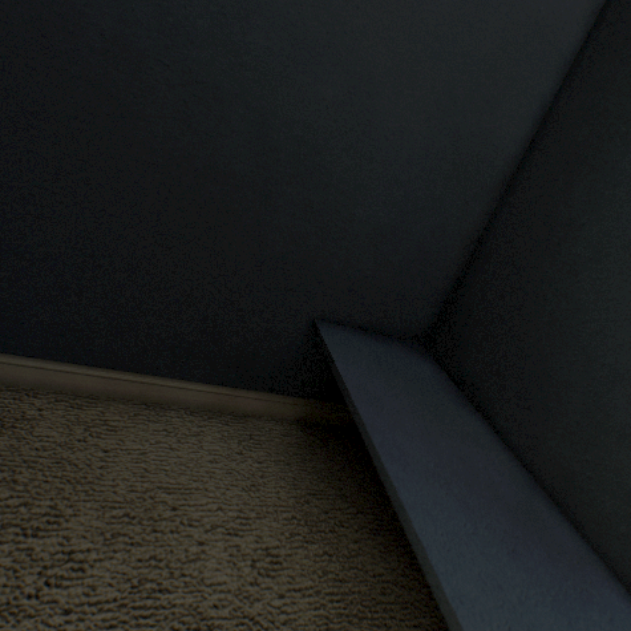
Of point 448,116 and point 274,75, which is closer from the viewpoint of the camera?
point 274,75

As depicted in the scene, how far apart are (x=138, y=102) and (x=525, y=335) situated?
2.75 ft

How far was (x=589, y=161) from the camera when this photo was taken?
31.7 inches

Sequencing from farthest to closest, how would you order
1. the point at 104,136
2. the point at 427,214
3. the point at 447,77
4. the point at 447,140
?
1. the point at 427,214
2. the point at 447,140
3. the point at 447,77
4. the point at 104,136

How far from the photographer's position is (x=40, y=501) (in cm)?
75

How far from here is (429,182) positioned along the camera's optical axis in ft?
3.16

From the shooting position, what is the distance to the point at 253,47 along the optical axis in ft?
2.58

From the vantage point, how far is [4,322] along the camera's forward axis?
91 cm

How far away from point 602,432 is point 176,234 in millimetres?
865

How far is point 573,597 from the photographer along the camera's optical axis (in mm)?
513

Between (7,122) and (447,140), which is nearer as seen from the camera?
(7,122)

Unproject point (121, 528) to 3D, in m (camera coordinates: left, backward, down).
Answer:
(0.33, -0.75, 0.37)

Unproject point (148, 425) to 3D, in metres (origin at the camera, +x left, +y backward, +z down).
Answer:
(0.37, -0.99, 0.25)

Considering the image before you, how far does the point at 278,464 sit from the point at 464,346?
534 mm

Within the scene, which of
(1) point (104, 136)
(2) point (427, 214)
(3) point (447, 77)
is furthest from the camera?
(2) point (427, 214)

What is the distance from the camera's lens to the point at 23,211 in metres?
0.83

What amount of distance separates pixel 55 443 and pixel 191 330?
34cm

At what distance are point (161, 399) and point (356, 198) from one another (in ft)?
2.18

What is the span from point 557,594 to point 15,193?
1.06 metres

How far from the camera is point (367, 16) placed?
80cm

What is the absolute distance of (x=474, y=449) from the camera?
2.51 feet

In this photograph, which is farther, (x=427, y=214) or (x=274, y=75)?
(x=427, y=214)

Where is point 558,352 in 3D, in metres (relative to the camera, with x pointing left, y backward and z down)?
(-0.46, -0.76, 0.07)
